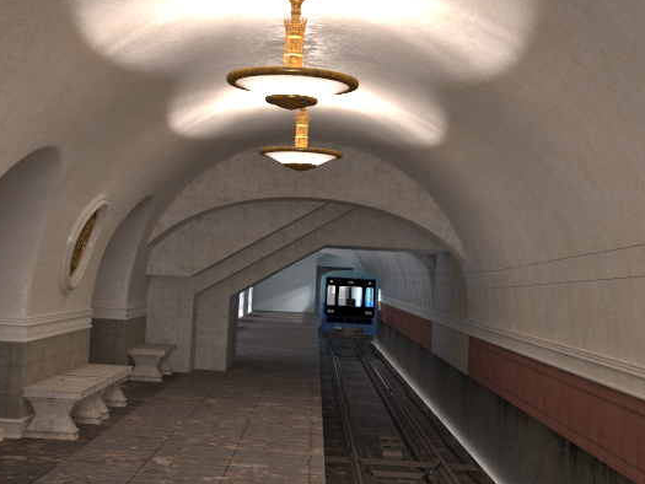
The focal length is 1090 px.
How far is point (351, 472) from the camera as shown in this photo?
16243mm

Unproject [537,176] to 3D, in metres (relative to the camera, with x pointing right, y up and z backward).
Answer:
(2.05, 0.63, -10.53)

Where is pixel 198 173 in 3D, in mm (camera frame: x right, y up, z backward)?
(-2003, 1101, -17460)

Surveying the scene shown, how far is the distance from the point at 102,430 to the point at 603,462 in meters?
5.27

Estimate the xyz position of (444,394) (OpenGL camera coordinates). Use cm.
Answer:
(246, -309, -2253)

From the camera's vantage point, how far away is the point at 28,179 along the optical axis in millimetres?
10602

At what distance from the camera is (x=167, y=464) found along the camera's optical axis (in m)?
10.1

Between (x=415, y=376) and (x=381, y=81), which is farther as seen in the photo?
(x=415, y=376)

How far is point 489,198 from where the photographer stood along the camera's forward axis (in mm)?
13422

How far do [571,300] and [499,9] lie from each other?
4.46 m

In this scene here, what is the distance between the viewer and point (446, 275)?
22.1m

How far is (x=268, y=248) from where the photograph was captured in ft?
63.6

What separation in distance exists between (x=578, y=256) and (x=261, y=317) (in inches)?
1426

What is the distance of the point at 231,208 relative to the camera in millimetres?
18659

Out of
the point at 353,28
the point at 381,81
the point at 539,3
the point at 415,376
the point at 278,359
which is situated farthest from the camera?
the point at 415,376

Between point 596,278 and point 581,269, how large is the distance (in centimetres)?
46

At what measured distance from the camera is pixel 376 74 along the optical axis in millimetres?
11251

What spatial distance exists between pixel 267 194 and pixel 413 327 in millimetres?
11962

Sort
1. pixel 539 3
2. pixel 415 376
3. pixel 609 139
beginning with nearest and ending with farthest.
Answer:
pixel 539 3
pixel 609 139
pixel 415 376

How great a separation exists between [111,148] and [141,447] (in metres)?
3.16

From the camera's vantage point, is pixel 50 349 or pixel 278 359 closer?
pixel 50 349

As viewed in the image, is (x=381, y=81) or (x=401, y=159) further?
(x=401, y=159)

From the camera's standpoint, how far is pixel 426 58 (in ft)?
31.9
